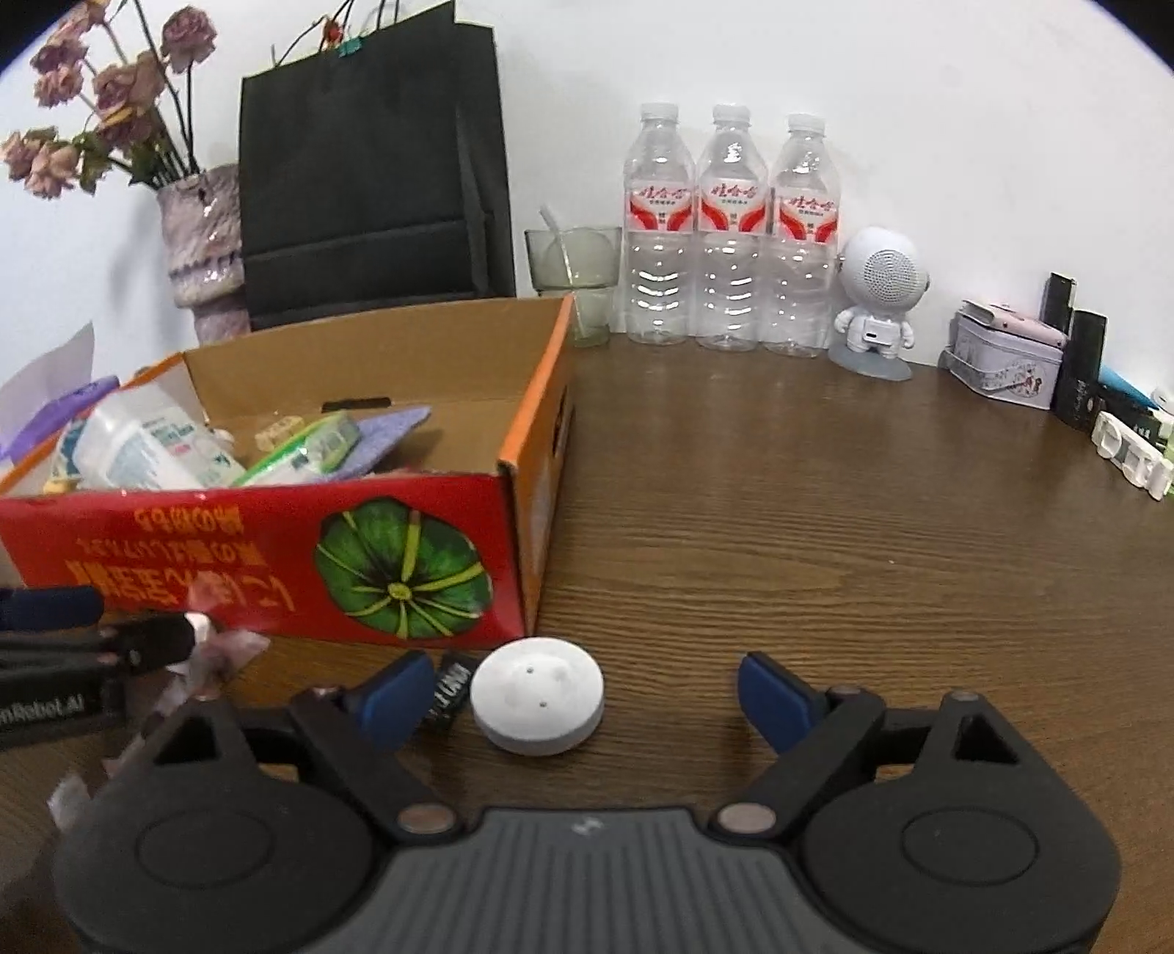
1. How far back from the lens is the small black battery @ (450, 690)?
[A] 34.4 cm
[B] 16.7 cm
B
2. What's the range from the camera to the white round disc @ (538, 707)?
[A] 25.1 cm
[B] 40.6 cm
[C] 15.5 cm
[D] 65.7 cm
C
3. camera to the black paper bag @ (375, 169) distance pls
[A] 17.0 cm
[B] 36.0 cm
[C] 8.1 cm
B
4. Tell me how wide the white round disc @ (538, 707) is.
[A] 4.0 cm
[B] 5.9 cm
A
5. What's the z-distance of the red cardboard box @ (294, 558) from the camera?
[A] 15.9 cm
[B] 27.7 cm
A
